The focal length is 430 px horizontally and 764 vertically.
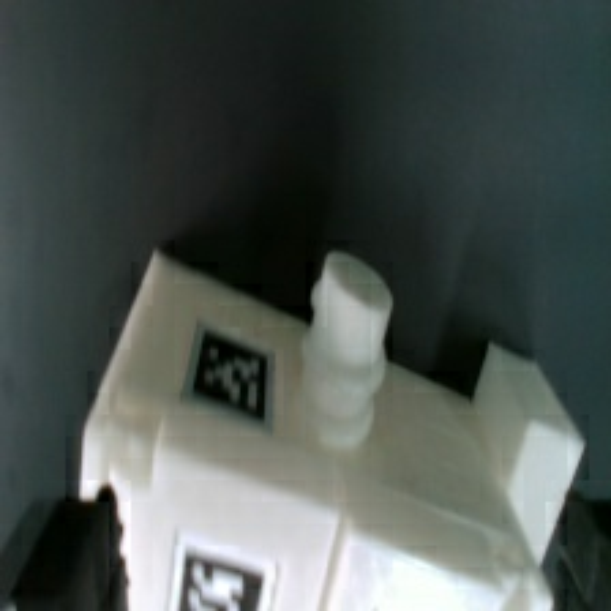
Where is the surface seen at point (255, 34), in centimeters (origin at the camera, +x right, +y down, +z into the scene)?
(-1.7, -4.6, 13.2)

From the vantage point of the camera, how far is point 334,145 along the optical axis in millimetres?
142

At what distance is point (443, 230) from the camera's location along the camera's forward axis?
5.96 inches

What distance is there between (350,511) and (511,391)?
0.235 feet

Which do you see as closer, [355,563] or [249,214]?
[355,563]

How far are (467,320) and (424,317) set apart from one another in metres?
0.02

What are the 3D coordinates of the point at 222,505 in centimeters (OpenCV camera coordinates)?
(-2.1, 2.7, 10.2)

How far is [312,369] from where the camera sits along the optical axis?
12.3cm

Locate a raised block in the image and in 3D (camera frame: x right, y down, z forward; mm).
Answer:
(519, 410), at (69, 20, 142)

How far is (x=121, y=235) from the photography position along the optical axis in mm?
144

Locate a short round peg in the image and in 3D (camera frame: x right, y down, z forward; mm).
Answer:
[347, 342], at (10, 6, 116)

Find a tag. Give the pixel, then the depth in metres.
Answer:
(233,375), 0.123 metres

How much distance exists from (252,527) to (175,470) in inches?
0.78

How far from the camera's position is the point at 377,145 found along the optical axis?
14.3 cm

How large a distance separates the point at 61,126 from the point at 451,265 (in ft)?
0.43

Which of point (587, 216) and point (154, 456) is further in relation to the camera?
point (587, 216)

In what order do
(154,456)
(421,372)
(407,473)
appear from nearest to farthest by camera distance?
(154,456) < (407,473) < (421,372)

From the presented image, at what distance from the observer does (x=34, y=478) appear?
16.3cm

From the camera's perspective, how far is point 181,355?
4.72 inches

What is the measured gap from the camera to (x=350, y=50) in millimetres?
135
